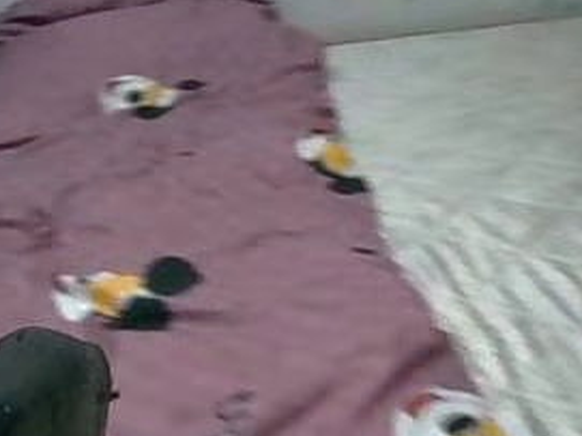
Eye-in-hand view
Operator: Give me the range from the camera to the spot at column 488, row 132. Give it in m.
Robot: Approximately 0.976m.
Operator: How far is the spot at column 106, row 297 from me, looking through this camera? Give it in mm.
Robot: Looks like 696mm.
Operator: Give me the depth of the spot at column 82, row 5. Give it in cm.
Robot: That's 124.2cm.
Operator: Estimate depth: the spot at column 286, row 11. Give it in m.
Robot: Close to 1.353m.
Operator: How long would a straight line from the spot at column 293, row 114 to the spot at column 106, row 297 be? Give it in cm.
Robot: About 37.4cm, straight-line.
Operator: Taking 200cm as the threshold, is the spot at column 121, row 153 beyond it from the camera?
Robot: No.
